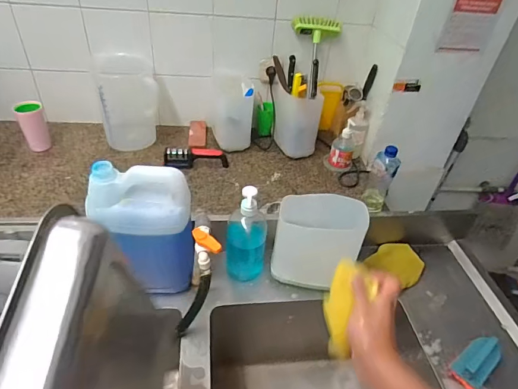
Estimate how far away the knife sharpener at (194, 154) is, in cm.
115.0
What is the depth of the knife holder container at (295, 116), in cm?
124.1
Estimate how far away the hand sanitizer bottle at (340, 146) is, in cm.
117.7
